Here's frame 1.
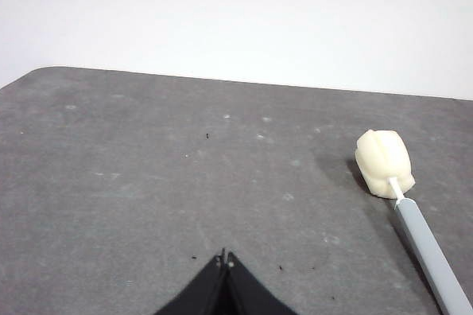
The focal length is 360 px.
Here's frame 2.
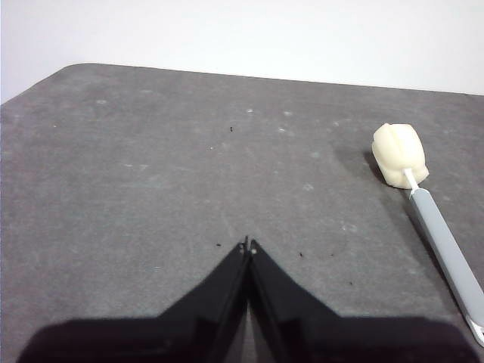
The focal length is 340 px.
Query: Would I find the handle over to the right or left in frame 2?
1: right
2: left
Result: 1
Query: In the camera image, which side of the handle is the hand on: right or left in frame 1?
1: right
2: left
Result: 2
